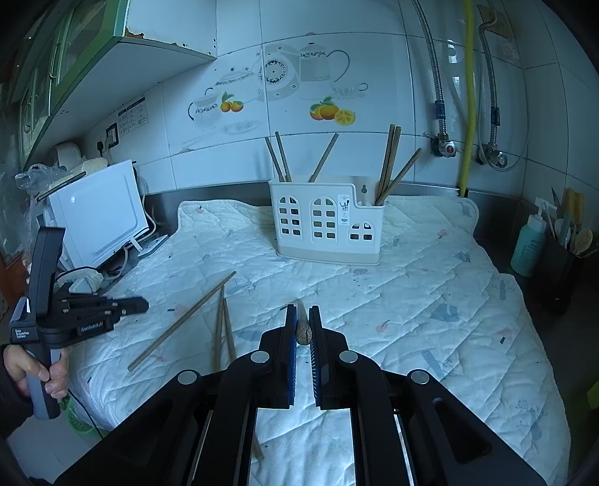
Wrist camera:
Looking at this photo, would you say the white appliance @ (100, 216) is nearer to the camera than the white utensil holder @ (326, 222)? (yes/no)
no

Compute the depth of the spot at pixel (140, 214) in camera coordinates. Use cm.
59.6 centimetres

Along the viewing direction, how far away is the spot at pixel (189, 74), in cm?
45.8 centimetres

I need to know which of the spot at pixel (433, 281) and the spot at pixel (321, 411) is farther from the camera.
the spot at pixel (433, 281)

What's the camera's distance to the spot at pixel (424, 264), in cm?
37.1 centimetres

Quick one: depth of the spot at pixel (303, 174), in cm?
53.2 centimetres

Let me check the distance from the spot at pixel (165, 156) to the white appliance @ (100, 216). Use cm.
26.6 centimetres

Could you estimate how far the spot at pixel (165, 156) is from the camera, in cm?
59.1 centimetres

